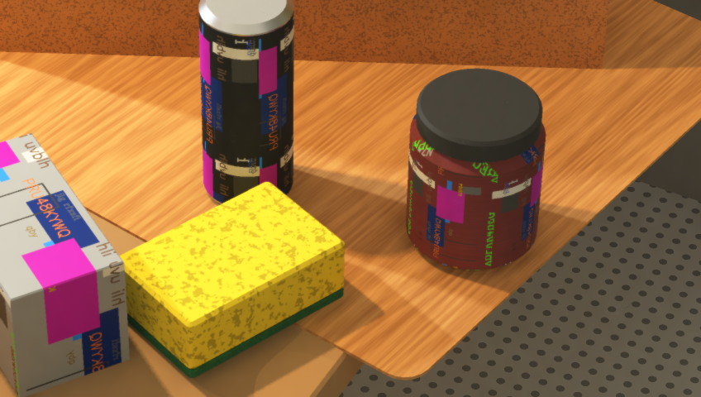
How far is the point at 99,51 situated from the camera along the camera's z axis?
149.8 cm

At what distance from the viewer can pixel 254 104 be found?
133.1cm

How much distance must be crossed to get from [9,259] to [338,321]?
190 mm

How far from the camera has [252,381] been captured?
1.280 m

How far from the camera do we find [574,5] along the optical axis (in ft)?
4.811

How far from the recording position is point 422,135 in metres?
1.309

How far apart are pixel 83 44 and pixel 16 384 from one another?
0.994ft

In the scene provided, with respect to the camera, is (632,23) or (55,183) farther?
(632,23)

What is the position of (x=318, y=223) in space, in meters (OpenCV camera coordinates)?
(-0.018, 0.014, 1.316)

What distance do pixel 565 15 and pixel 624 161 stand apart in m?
0.106

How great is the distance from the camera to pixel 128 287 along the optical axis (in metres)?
1.290

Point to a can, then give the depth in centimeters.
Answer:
(246,95), 132.6 centimeters

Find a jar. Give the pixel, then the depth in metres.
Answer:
[475, 169], 1.297 metres

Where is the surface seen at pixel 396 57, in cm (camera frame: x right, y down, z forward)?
(2.9, -8.9, 149.5)

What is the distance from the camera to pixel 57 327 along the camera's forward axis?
1249mm

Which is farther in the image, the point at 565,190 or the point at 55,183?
the point at 565,190

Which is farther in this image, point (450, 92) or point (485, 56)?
point (485, 56)

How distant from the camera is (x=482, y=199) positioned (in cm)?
130.7

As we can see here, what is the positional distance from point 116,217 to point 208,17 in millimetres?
144
